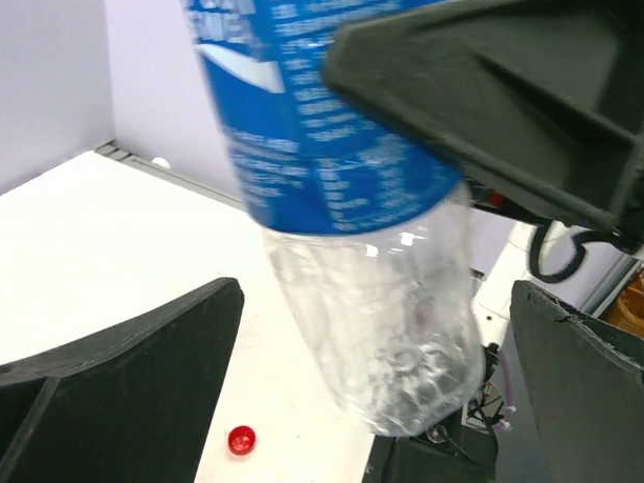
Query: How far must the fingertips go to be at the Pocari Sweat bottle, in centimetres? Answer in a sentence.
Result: The Euclidean distance from the gripper fingertips to the Pocari Sweat bottle is 4.4 cm.
